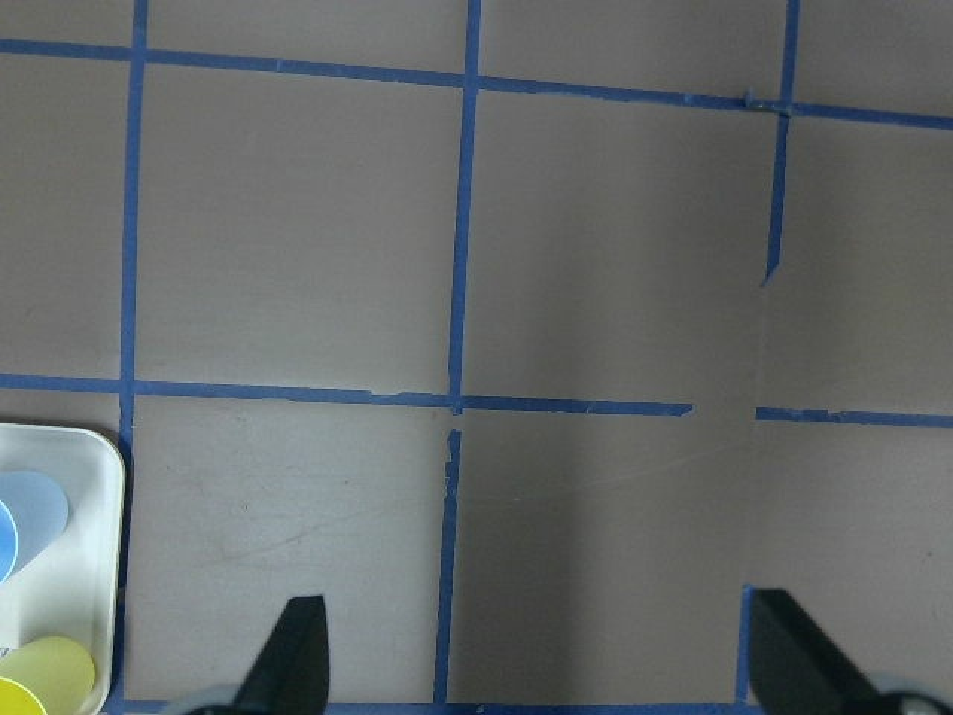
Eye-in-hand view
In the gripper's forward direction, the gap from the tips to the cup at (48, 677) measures 11 in.
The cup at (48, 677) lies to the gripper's left.
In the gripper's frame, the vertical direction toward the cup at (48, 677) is down.
